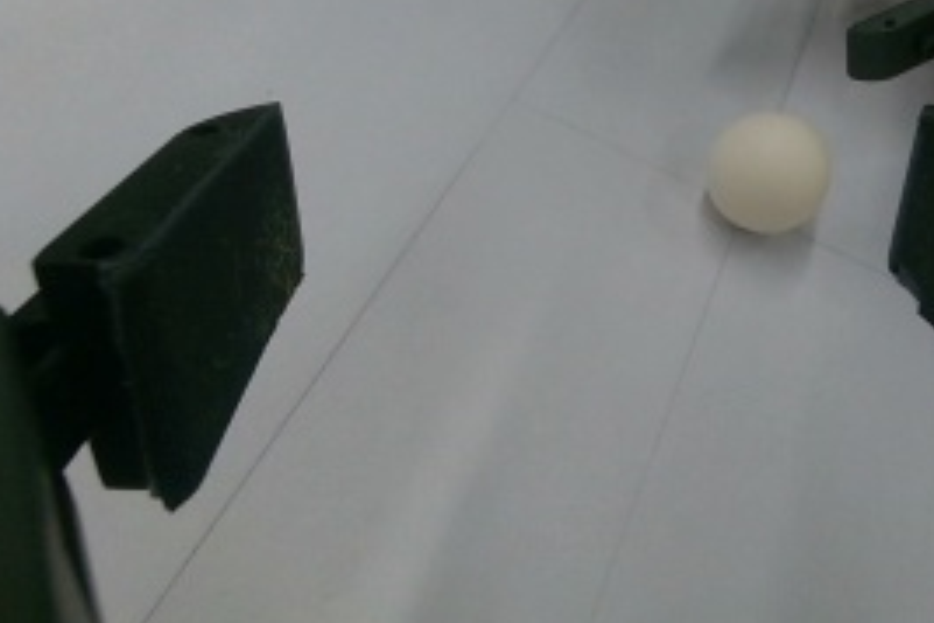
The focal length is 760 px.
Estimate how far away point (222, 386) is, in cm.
8.1
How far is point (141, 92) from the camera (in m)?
0.251
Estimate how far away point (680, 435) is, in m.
0.215
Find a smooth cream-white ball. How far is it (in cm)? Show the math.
Position in the image: (767, 162)
Endpoints: (708, 173), (827, 173)
Size in pixels = 827 − 708 = 119 px
True size ≈ 3.7 cm
Depth = focal length × true size ÷ size in pixels = 760 × 3.7 ÷ 119 = 23.6 cm
